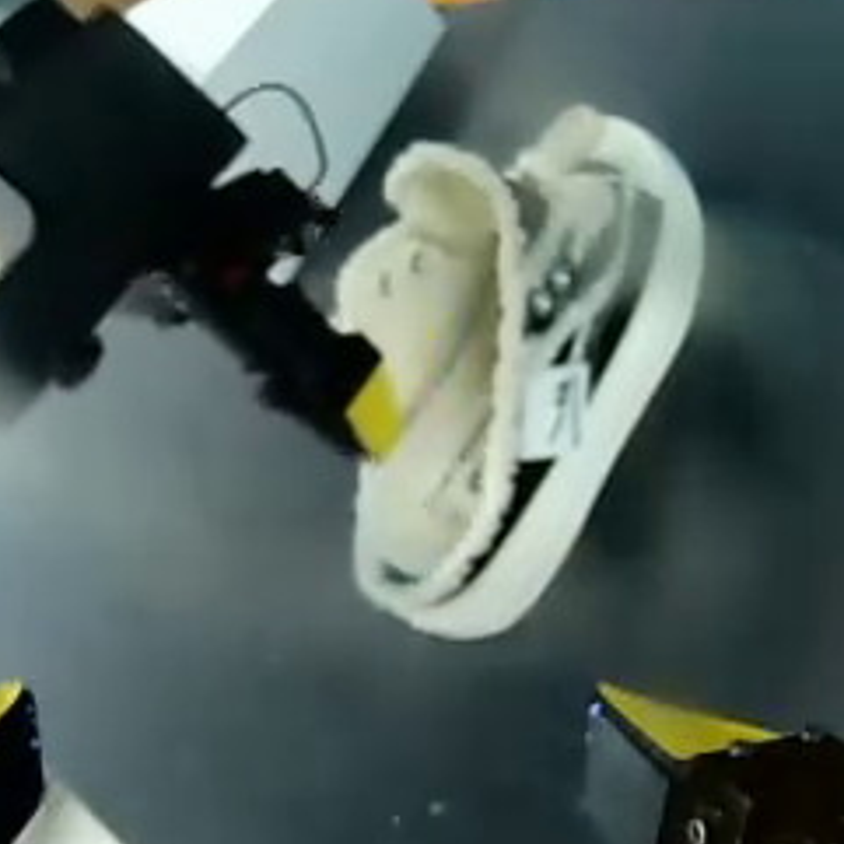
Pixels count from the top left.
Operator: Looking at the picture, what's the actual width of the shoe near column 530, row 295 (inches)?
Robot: 5.3
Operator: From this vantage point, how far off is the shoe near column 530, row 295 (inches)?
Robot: 10.0
